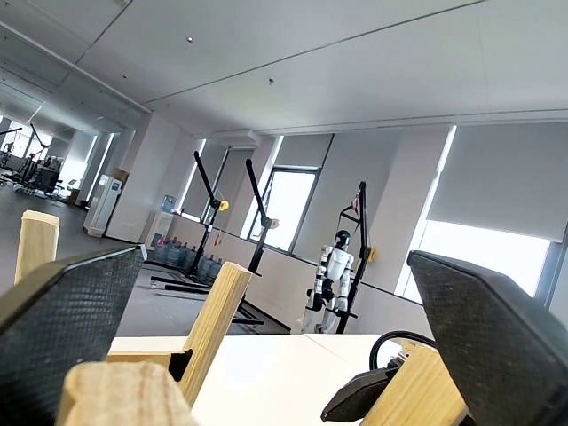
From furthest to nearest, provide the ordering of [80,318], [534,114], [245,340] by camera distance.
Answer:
[534,114]
[245,340]
[80,318]

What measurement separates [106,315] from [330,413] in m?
0.19

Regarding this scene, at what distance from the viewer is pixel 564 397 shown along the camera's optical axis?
4.1 centimetres

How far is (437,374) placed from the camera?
13.7 cm

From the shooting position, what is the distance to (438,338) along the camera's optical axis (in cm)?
7.8

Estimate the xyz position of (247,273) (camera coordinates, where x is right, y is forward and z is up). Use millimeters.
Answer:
(-28, 207, -32)

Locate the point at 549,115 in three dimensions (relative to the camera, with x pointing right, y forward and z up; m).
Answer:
(1.886, 1.888, 0.831)

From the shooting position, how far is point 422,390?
0.14 m

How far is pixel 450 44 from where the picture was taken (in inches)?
66.86

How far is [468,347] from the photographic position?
64 millimetres

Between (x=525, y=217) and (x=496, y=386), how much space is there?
2.65 m

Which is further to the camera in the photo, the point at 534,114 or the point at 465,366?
the point at 534,114

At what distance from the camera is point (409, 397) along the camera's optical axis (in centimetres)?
14.2

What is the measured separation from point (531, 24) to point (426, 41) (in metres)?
0.54

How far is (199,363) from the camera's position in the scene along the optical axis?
0.670ft

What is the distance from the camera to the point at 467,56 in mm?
1730

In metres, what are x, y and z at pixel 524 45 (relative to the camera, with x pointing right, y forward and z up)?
(1.375, 1.509, 1.067)

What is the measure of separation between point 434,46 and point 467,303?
7.511ft

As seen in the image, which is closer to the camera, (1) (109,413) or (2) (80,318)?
(1) (109,413)

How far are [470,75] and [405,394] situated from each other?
7.879 feet

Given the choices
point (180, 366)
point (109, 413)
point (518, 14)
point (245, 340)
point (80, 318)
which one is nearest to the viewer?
point (109, 413)

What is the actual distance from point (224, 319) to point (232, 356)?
1.466 ft

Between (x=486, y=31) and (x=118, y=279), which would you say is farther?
(x=486, y=31)
